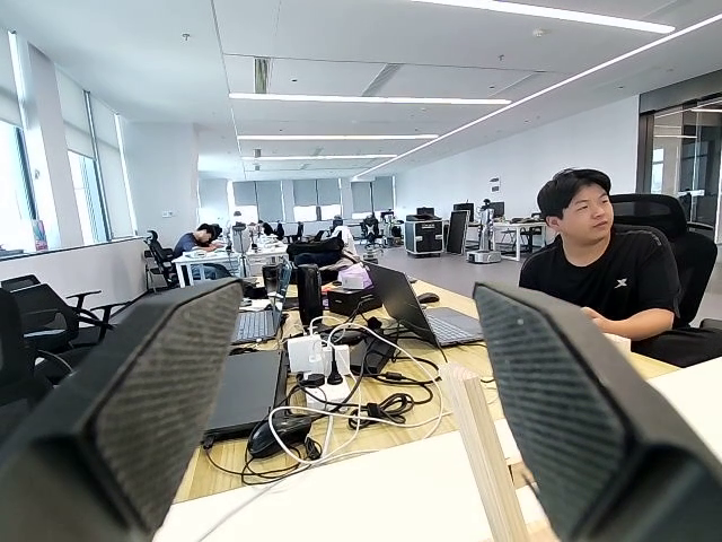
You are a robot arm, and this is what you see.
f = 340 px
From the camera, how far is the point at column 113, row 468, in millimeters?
52 mm.
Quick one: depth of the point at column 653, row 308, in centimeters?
92.7 cm.
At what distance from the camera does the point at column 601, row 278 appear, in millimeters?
1003 mm.
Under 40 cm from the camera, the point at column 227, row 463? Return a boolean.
False
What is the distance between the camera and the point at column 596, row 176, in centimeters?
95.8 cm.
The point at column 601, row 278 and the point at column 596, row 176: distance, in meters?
0.291 m.
